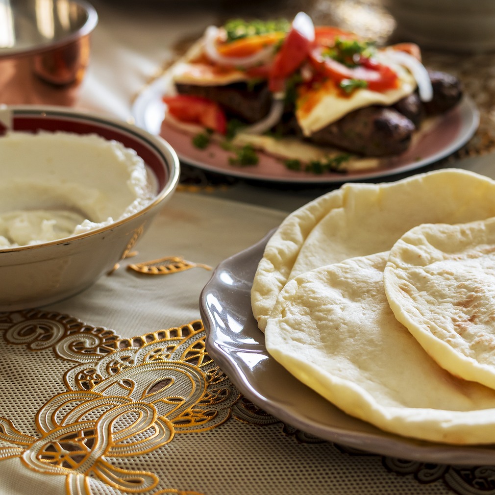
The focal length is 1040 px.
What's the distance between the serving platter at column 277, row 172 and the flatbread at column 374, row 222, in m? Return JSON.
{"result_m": 0.138}

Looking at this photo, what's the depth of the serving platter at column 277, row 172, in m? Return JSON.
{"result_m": 0.701}

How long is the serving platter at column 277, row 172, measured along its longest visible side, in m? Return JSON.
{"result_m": 0.226}

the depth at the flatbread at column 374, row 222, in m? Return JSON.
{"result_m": 0.580}

